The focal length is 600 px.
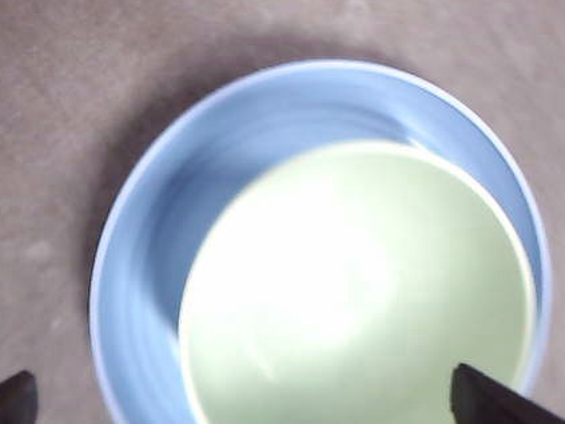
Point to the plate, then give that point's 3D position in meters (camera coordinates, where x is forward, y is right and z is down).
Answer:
(143, 305), at (0.243, -0.057, 0.038)

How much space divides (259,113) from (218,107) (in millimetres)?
22

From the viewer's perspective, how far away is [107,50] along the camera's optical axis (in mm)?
245

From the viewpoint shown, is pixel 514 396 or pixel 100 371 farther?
pixel 100 371

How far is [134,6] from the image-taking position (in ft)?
0.811

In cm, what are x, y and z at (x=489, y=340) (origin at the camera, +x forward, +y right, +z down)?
(25.2, 8.4, 5.3)

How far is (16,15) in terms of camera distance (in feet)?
0.769

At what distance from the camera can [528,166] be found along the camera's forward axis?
305 mm

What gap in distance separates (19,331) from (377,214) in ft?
0.518

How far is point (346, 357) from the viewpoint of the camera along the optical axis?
276 mm

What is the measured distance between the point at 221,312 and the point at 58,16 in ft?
0.441

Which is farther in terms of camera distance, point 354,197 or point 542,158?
point 542,158

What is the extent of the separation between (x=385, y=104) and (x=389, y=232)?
5.5cm

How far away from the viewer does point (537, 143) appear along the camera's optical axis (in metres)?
0.305

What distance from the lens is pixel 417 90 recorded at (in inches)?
10.06

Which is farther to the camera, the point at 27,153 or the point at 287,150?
the point at 287,150

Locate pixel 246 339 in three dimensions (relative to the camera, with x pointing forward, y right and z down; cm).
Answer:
(25.6, -1.5, 5.4)

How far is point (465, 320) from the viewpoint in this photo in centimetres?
26.1

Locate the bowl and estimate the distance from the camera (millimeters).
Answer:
[357, 319], 280 millimeters
